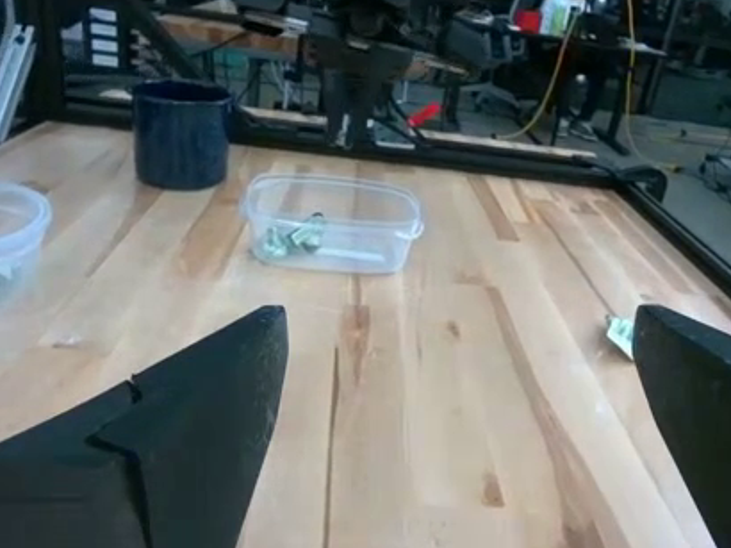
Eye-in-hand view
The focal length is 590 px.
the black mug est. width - 8.6 centimetres
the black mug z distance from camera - 53.2 centimetres
